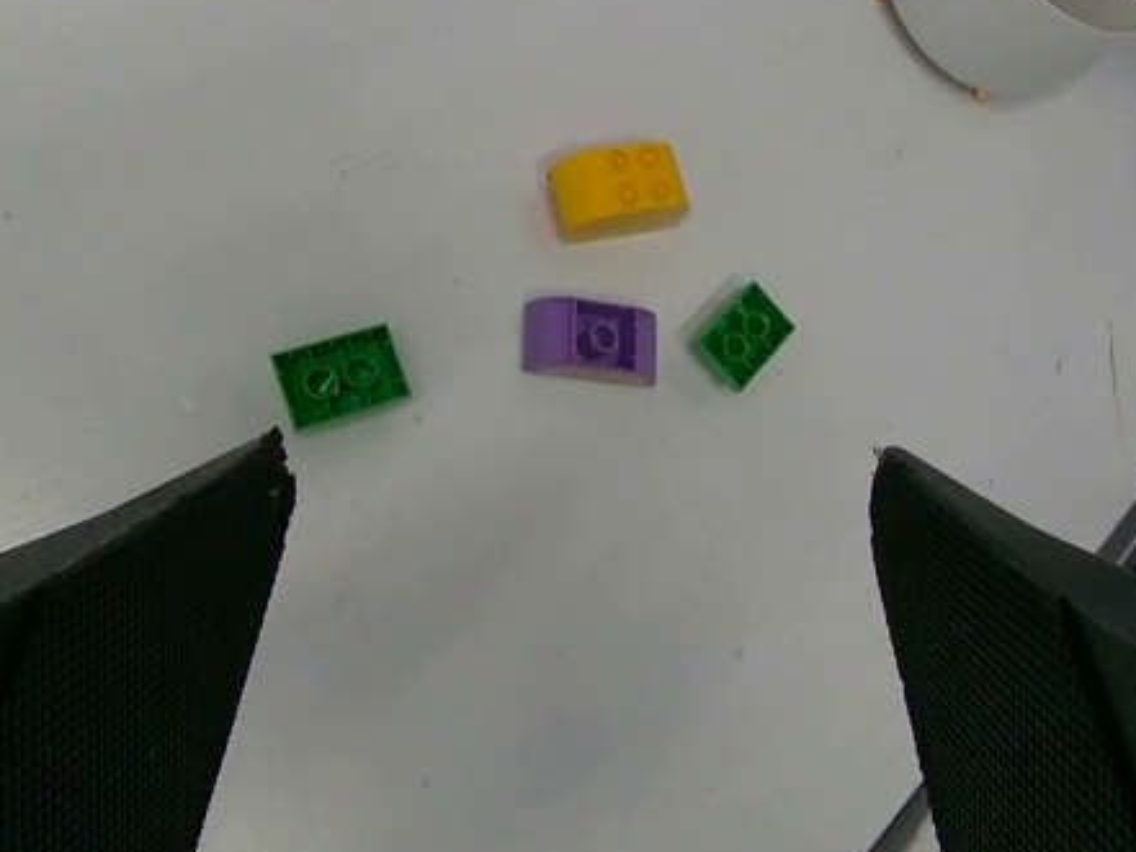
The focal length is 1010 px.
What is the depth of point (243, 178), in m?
0.415
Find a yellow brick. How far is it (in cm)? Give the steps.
Position in the image: (614, 191)
Endpoints: (555, 200), (682, 179)
Size in the image = sqrt((682 - 555)^2 + (200 - 179)^2) = 129 px
True size ≈ 6.0 cm
Depth = focal length * true size / size in the image = 1010 * 6.0 / 129 = 47.0 cm
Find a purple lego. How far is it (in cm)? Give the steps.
Position in the image: (575, 335)
Endpoints: (524, 331), (654, 346)
Size in the image = sqrt((654 - 524)^2 + (346 - 331)^2) = 131 px
True size ≈ 5.9 cm
Depth = focal length * true size / size in the image = 1010 * 5.9 / 131 = 45.5 cm
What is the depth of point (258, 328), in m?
0.403
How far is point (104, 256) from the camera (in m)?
0.385
